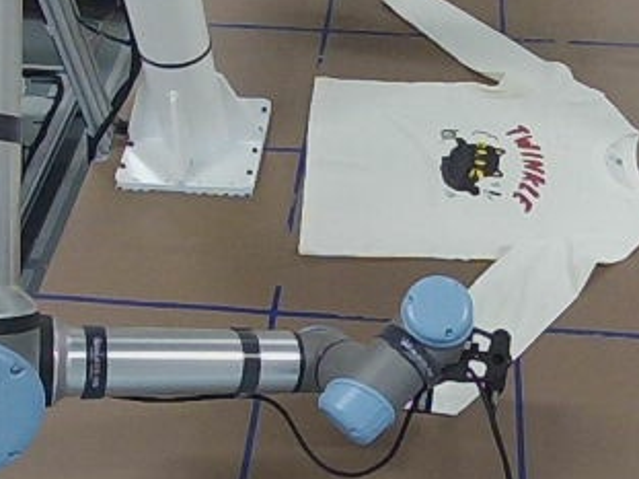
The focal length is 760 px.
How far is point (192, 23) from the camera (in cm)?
123.8
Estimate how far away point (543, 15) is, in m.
1.767
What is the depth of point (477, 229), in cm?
136.1
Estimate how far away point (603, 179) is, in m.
1.438
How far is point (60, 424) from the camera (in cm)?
113.6
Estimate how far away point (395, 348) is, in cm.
80.0
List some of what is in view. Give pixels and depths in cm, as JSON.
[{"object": "cream long-sleeve cat shirt", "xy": [531, 171], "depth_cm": 145.1}]
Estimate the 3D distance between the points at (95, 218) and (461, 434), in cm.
77.4
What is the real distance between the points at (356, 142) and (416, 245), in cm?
29.4
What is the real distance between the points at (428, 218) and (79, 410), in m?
0.675
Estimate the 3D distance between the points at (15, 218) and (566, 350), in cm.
85.9
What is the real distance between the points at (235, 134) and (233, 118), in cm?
4.1
